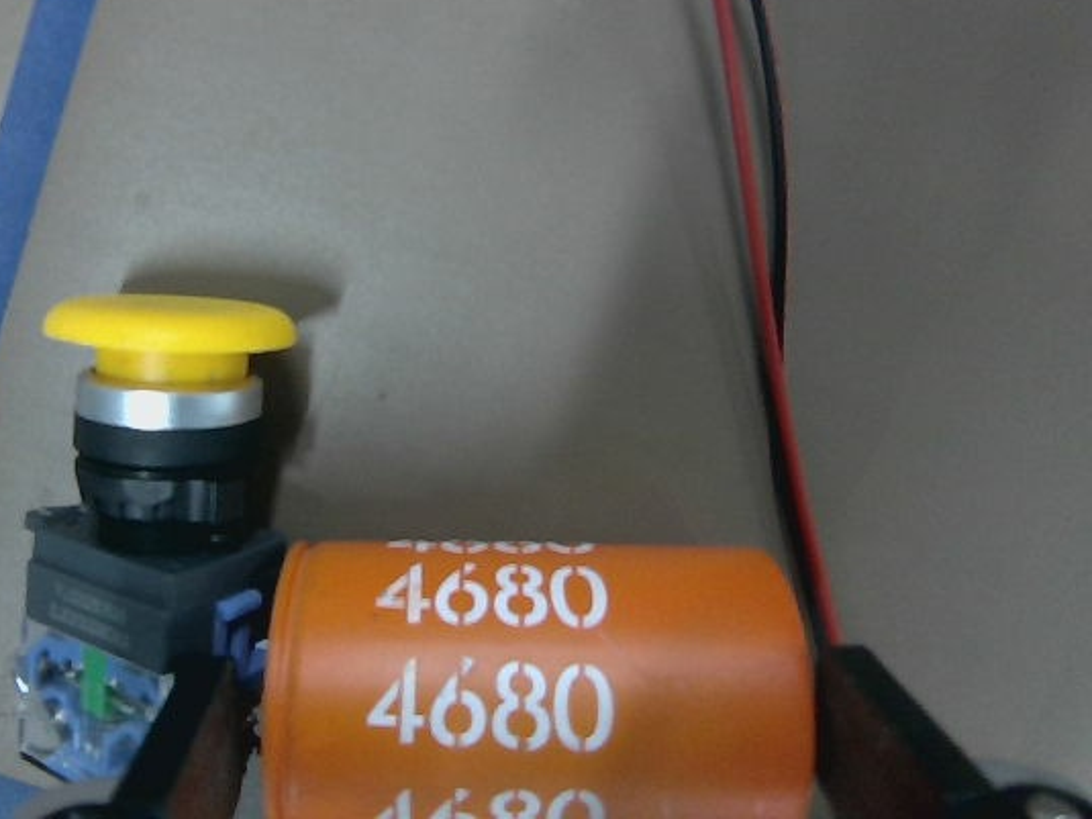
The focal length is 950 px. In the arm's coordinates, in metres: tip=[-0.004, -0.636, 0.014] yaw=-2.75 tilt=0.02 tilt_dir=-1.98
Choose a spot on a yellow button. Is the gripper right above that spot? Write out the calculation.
Yellow button: at (166, 450)
Where the gripper would land: (517, 672)
Error right in the image ≈ -0.054 m
Error up in the image ≈ 0.043 m
Image right, in the arm's axes = (cos(yaw), sin(yaw)) = (cos(-2.75), sin(-2.75)) = (-0.924, -0.382)
Image up, in the arm's axes = (-sin(yaw), cos(yaw)) = (0.382, -0.924)
Move = error right × image right + error up × image up = -0.054 × (-0.924, -0.382) + 0.043 × (0.382, -0.924) = (0.066, -0.019) m
New position = tip + move = (-0.004, -0.636) + (0.066, -0.019) = (0.062, -0.655) m
Distance to move = √(0.066² + (-0.019)²) = 0.069 m
Lined up (within 0.02 m)? 0.069 ≥ 0.02, so no
